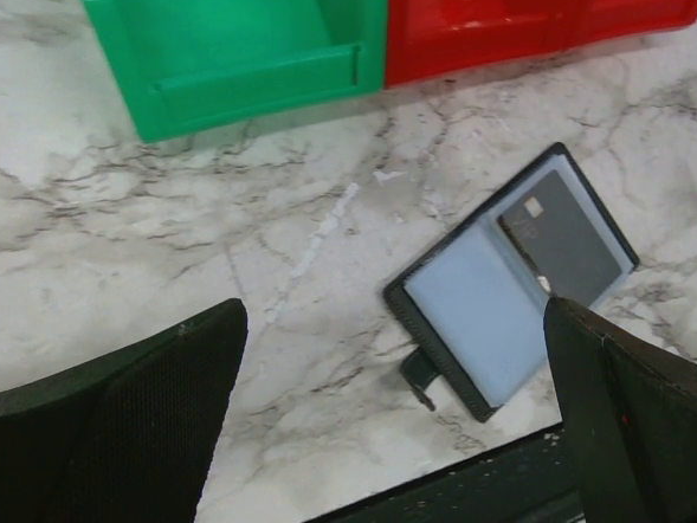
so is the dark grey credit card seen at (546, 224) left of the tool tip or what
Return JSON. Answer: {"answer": false}
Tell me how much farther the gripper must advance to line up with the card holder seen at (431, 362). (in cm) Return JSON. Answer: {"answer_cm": 5.8}
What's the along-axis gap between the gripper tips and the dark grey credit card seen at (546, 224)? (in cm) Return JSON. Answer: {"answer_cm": 13.4}
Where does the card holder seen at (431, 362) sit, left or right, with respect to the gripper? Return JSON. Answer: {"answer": "right"}
